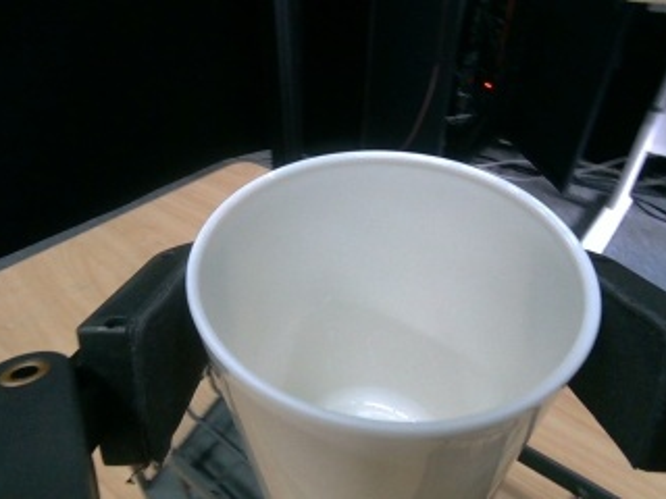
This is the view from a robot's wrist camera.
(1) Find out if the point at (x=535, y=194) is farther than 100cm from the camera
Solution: yes
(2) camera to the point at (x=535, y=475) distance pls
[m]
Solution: 0.264m
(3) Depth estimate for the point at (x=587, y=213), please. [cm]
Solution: 161.9cm
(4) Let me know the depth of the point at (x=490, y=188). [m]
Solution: 0.097m
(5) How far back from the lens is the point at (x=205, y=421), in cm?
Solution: 26.5cm
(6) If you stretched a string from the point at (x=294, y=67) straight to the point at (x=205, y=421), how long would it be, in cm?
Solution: 130.4cm
